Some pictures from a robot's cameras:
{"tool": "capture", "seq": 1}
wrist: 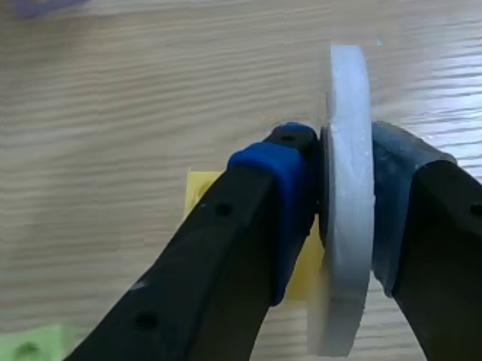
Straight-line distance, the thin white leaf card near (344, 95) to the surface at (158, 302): 0.062 m.
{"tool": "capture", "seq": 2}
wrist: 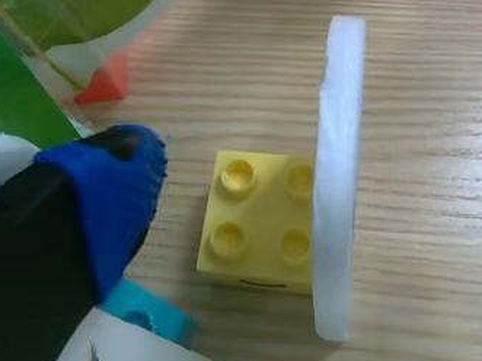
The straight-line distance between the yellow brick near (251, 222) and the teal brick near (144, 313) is 0.032 m.
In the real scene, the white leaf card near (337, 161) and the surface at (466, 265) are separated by 0.076 m, point to point.
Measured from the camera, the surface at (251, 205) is 0.143 m away.
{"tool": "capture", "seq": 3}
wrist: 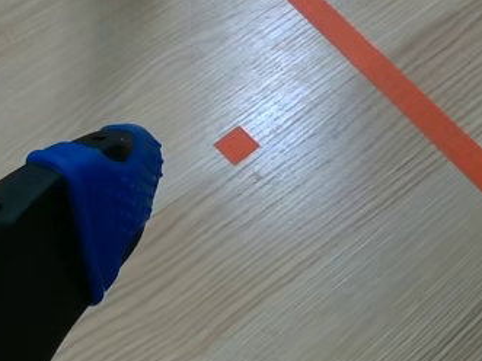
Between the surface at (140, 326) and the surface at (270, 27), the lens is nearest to the surface at (140, 326).
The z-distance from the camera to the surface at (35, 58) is 0.386 m.
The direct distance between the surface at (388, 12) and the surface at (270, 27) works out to 0.080 m.
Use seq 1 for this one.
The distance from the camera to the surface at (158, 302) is 0.088 m.
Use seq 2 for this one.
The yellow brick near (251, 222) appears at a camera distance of 0.141 m.
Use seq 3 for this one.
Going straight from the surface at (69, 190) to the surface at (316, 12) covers 0.311 m.
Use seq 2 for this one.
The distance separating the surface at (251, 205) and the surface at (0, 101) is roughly 0.065 m.
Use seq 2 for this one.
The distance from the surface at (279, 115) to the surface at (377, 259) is 0.052 m.
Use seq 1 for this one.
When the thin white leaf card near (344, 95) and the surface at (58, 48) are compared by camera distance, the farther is the surface at (58, 48).
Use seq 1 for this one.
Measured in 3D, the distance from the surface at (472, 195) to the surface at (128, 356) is 0.073 m.
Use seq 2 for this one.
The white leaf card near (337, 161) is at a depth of 0.094 m.
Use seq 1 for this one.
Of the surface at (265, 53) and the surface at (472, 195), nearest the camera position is the surface at (472, 195).
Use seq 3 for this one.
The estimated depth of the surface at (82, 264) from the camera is 0.107 m.
